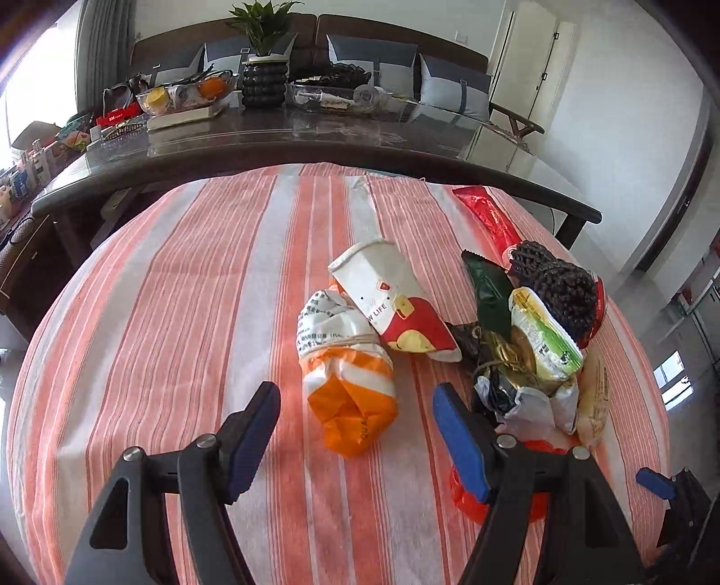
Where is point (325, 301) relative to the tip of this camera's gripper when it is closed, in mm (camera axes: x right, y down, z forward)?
(-15, -40, 11)

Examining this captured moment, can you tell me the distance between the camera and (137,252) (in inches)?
6.98

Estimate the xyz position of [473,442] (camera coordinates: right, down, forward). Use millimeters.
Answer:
(37, 41, 74)

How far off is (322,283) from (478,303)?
116 millimetres

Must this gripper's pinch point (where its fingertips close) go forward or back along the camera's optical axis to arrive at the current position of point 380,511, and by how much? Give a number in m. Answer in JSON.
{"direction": "back", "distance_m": 0.025}

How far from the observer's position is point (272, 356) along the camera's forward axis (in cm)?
15.0

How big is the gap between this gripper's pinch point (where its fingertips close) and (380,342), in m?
0.02

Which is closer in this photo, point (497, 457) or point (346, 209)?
point (497, 457)

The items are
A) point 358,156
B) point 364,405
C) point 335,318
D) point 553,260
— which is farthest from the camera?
point 358,156

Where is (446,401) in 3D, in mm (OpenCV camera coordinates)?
(36, 35, 100)

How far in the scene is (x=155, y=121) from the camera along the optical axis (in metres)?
0.34

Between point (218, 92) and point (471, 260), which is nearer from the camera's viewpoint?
point (471, 260)

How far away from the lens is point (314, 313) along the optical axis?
0.443 feet

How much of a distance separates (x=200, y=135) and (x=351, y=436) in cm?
46.7

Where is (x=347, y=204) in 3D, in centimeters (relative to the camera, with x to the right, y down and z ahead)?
(-0.8, -10.6, 26.1)

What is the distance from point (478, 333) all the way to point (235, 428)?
137 mm

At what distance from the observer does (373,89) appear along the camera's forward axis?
1.361 feet

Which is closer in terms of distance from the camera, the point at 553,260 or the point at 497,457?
the point at 497,457

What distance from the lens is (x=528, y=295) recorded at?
0.17 metres

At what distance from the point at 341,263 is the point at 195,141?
1.190 feet

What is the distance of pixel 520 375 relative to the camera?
0.13m

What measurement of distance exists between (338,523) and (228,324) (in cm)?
12.8

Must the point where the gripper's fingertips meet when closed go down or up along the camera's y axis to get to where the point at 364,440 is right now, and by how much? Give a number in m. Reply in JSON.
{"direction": "down", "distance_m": 0.022}

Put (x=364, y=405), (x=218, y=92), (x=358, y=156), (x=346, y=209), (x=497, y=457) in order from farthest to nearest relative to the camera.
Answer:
(x=218, y=92) > (x=358, y=156) > (x=346, y=209) > (x=364, y=405) > (x=497, y=457)

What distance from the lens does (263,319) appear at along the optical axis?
6.45 inches

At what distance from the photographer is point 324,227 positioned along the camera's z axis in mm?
231

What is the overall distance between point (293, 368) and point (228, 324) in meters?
0.05
